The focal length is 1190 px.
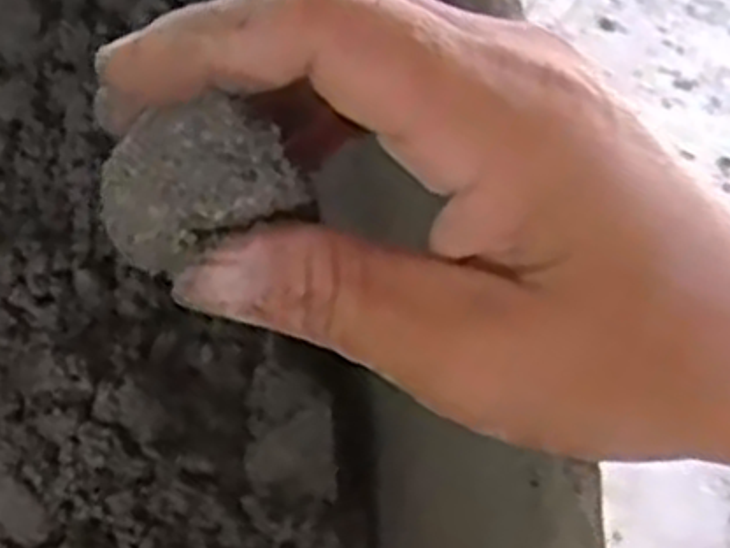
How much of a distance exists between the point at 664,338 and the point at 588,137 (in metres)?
0.036

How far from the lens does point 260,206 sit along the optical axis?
0.695ft

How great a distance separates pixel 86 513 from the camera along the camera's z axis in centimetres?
42.1

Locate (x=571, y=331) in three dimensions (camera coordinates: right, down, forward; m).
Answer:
(0.033, 0.009, 0.198)

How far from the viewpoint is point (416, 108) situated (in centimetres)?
19.1

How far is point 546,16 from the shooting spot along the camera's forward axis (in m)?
1.775

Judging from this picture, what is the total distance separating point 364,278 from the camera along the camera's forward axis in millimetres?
206

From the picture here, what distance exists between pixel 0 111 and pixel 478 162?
394 mm

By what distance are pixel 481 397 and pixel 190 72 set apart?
2.86 inches

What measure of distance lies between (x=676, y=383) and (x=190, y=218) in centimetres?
8.7

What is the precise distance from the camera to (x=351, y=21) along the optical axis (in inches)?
7.37

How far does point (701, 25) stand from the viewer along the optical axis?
1.813 metres

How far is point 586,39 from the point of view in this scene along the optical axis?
178.9cm

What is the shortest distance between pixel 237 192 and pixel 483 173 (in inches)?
1.73

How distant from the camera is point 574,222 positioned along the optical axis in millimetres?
192

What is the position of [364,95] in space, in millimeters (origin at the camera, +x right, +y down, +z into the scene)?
(0, -28, 192)

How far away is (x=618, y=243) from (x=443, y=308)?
0.096ft

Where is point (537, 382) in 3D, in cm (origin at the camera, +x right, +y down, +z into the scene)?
(2.8, 1.8, 20.2)
